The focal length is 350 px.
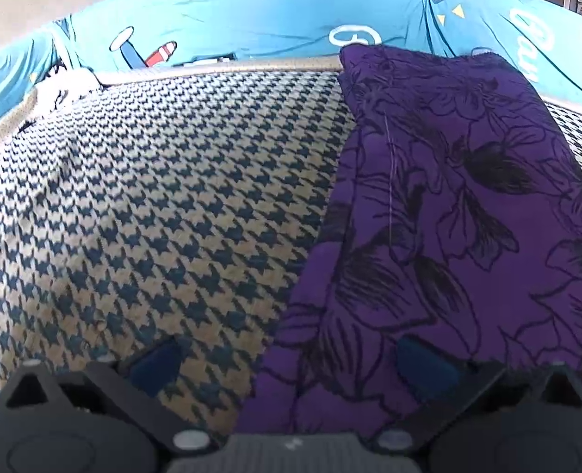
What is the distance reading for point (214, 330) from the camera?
180 millimetres

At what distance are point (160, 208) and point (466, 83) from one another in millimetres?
316

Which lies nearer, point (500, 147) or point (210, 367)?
point (210, 367)

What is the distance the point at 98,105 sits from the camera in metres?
0.450

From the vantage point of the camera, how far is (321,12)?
44.8cm

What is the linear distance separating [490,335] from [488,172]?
4.89 inches

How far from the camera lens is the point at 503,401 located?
0.071 meters

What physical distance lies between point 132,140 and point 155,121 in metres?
0.043

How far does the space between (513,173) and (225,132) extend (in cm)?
27.3

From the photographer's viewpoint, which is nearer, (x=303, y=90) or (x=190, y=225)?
(x=190, y=225)

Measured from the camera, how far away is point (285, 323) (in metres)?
0.166

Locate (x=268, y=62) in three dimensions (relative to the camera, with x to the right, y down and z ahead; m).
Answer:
(-0.035, -0.269, 0.484)

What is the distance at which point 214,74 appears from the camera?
1.575 ft

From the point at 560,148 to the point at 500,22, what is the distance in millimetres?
320

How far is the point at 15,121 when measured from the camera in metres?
0.438

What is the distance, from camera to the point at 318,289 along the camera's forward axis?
178 millimetres

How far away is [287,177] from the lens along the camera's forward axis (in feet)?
0.924

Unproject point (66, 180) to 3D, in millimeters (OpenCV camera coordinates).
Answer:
(-240, -63, 309)

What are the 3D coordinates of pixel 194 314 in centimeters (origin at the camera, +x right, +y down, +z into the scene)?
(-5.5, 4.4, 18.8)

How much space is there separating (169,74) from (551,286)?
568 mm

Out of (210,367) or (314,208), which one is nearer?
(210,367)

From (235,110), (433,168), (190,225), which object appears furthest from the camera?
(235,110)

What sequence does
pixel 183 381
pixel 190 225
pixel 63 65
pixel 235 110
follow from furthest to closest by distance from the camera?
1. pixel 63 65
2. pixel 235 110
3. pixel 190 225
4. pixel 183 381
